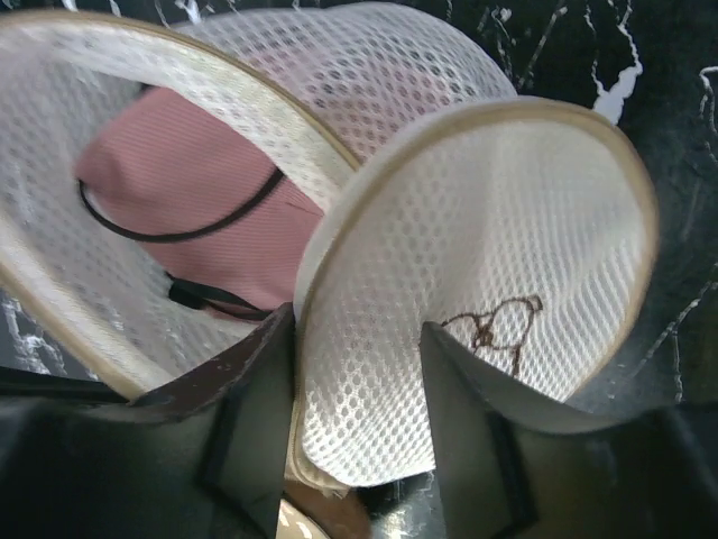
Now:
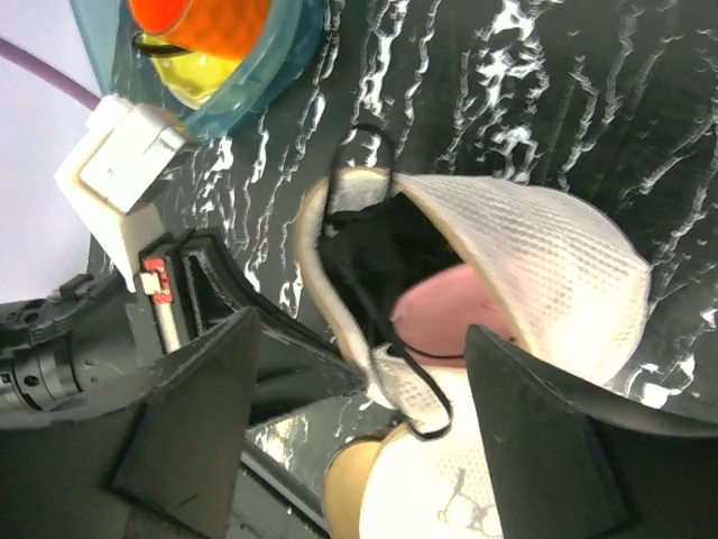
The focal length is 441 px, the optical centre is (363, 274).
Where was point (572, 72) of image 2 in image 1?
out of view
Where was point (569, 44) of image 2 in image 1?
out of view
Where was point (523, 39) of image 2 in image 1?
out of view
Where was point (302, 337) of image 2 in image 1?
moved
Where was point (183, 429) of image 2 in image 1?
on the gripper
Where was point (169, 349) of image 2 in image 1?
out of view
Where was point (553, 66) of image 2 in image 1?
out of view
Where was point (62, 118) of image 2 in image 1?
out of view
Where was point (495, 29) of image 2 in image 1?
out of view
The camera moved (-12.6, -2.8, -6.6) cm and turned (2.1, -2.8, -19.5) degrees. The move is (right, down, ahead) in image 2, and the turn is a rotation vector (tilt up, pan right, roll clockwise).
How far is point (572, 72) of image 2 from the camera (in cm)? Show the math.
Same point in image 1: out of view, so can't triangulate
Estimated depth ≈ 29.3 cm
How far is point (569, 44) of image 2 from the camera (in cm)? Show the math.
Same point in image 1: out of view, so can't triangulate
Estimated depth ≈ 29.3 cm
